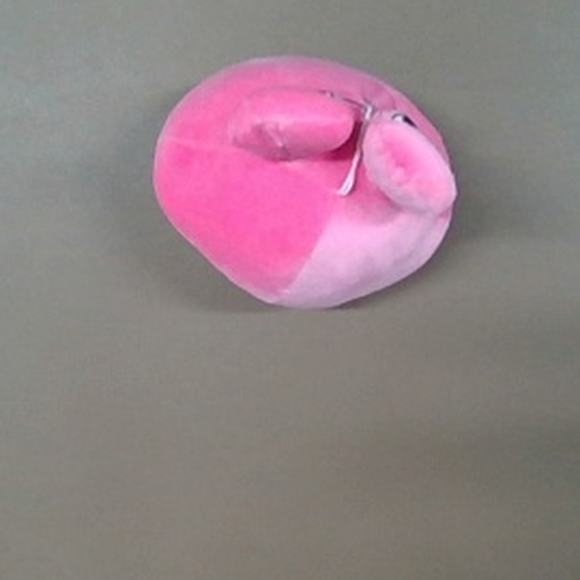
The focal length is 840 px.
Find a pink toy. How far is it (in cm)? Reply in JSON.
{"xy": [306, 179], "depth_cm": 45.4}
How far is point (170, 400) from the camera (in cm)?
63.3
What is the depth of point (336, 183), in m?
0.453
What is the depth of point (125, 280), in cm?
61.6
